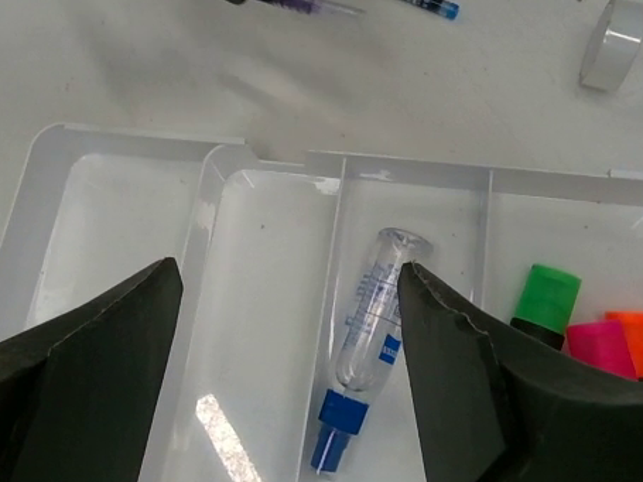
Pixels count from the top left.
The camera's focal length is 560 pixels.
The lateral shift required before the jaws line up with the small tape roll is 17 centimetres to the right.
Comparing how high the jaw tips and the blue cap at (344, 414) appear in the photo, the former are higher.
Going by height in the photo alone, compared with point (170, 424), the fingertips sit higher.
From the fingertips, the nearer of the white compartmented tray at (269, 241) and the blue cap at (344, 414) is the blue cap.
